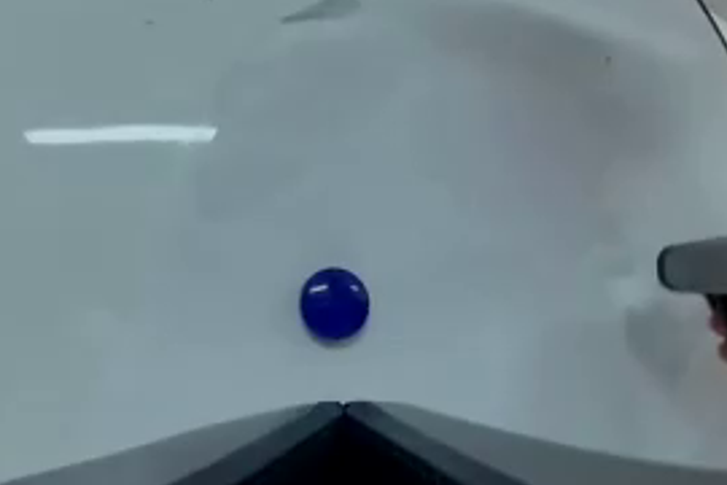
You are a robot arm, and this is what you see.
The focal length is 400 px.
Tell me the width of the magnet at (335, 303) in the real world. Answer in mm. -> 27 millimetres
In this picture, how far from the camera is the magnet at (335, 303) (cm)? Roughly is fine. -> 16 centimetres
